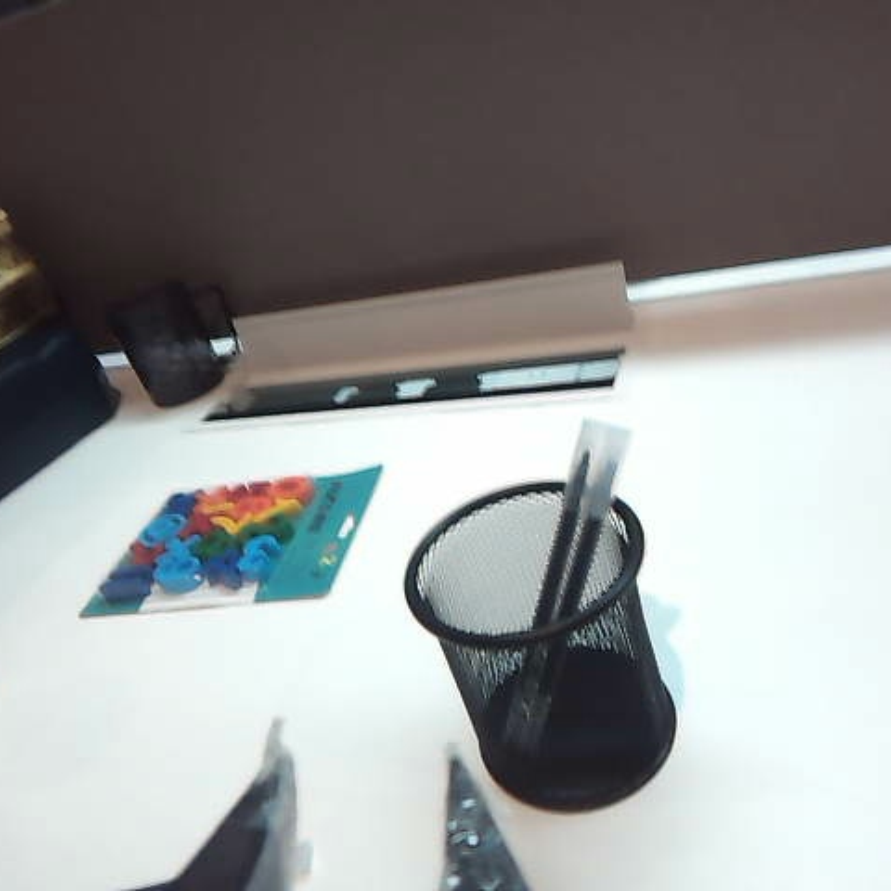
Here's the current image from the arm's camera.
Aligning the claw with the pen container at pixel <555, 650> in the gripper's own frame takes 0.044 metres to the right and 0.126 metres down.
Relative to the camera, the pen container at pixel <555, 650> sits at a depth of 0.284 metres.
